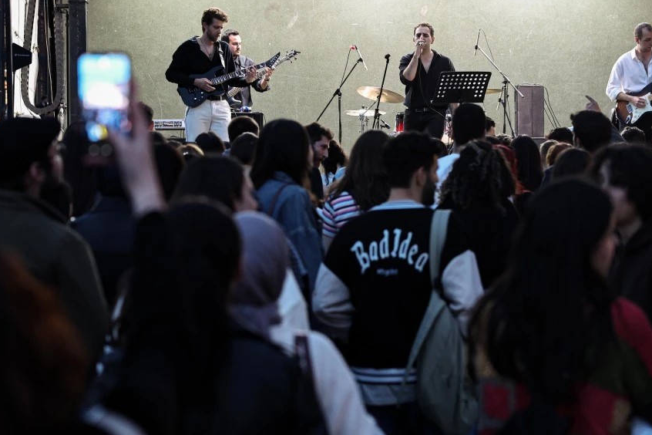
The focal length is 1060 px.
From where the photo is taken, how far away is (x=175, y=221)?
2140 millimetres

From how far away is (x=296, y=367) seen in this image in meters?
2.14

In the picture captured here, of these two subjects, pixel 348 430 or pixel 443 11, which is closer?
pixel 348 430

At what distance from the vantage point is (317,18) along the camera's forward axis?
58.9 feet

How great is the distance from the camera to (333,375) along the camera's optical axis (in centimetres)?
236

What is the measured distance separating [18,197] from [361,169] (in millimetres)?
2211

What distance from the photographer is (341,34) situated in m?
18.0

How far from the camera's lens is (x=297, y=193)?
4742 mm

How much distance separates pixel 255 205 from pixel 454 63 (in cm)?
1503

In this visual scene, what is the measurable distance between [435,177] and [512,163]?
5.66ft

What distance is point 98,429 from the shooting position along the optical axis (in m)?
1.38

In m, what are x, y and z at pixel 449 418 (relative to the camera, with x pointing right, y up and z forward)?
(0.47, -0.77, 4.04)

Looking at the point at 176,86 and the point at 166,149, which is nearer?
the point at 166,149

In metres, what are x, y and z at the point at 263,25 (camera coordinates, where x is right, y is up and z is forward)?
(-1.07, 3.27, 17.94)

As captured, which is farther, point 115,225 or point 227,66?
point 227,66

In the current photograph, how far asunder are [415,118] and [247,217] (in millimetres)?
8330

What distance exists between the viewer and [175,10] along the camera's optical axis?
17.9 meters

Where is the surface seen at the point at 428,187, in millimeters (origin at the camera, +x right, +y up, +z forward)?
(540, 156, 5532)

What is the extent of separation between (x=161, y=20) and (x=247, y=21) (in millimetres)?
1470

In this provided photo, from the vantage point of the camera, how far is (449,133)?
37.9 ft

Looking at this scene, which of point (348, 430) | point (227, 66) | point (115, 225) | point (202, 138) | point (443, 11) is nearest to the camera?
point (348, 430)

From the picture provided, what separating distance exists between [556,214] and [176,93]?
15856 mm

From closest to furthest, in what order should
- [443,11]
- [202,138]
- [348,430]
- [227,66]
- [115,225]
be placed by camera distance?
[348,430] → [115,225] → [202,138] → [227,66] → [443,11]
